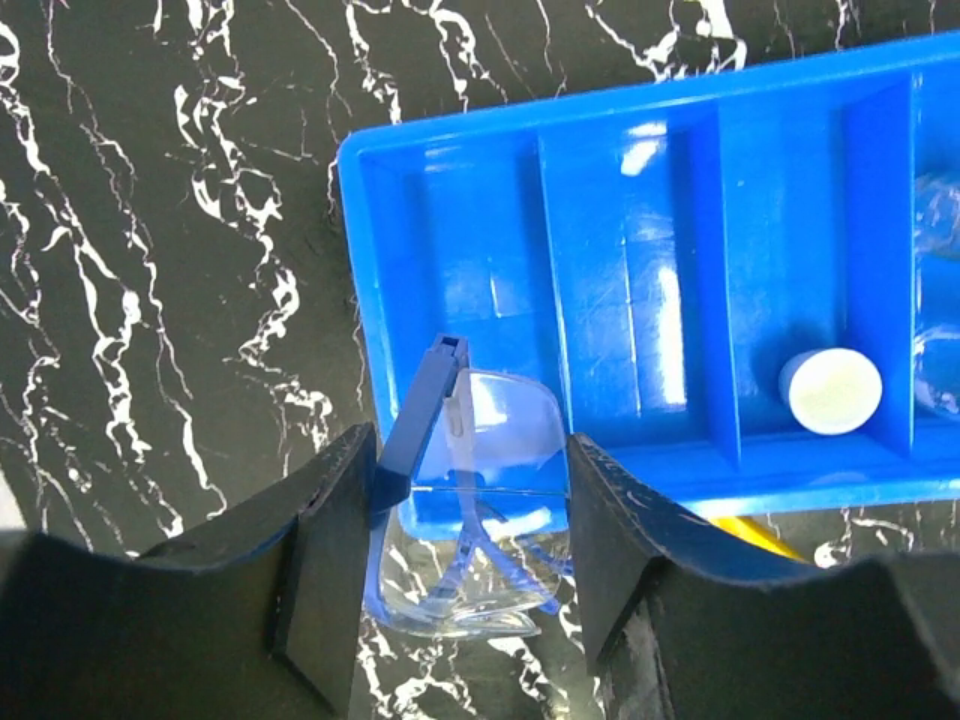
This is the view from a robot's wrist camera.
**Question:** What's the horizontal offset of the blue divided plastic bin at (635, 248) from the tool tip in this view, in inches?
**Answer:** From here, 3.5in right.

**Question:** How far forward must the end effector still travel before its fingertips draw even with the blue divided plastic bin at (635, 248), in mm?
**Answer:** That'd be 186mm.

